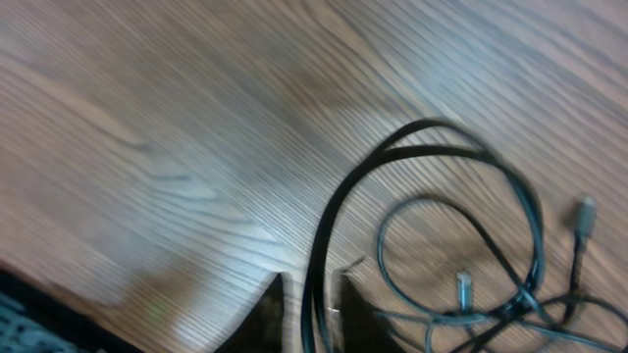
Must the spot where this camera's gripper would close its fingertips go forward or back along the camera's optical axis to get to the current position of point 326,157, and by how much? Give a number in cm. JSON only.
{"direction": "forward", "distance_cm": 14.4}

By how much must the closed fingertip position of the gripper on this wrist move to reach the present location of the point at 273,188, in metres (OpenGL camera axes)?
(-0.032, 0.025, -0.157)

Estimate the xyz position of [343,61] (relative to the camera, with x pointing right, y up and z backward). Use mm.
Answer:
(19, 78, -215)

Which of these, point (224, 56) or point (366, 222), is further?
point (366, 222)

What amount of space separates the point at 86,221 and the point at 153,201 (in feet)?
0.227

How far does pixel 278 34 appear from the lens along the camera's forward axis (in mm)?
212

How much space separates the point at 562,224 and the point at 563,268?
0.138 ft

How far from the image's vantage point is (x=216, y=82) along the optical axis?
0.741ft

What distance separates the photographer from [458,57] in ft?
0.683

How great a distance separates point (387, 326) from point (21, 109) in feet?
1.159

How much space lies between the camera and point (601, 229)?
244mm

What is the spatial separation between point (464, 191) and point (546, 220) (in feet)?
0.227

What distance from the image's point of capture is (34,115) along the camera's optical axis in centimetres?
24.5

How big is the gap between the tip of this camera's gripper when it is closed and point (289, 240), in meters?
0.175

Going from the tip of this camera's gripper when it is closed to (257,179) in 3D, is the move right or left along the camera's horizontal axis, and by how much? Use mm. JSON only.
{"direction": "left", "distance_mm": 44}

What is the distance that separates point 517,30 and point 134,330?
0.416 metres

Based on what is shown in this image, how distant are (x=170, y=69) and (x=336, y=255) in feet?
0.630

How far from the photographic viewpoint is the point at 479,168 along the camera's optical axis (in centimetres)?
23.4

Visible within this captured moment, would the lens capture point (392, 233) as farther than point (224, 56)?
Yes

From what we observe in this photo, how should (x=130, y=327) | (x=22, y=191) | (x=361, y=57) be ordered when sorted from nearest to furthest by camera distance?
1. (x=361, y=57)
2. (x=22, y=191)
3. (x=130, y=327)

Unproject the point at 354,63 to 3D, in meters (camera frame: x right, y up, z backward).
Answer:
(0.027, 0.077, -0.215)

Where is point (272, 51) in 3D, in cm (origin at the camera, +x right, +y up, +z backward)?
(-2.9, 8.5, -21.6)

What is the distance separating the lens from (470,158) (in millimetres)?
232

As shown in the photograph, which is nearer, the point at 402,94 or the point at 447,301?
the point at 402,94

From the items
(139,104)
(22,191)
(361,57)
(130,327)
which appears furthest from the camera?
(130,327)

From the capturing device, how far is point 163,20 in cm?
21.4

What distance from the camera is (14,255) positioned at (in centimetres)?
29.7
